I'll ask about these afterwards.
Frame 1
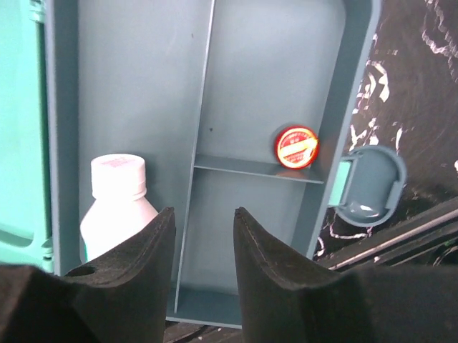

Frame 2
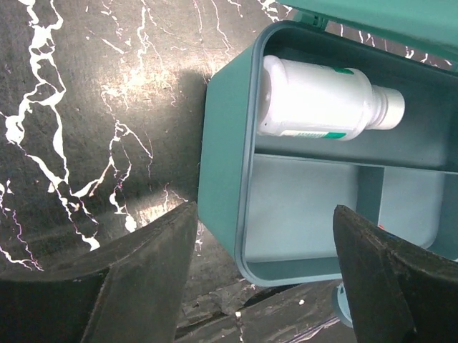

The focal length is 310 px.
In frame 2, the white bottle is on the right.
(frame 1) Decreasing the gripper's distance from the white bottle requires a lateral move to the left.
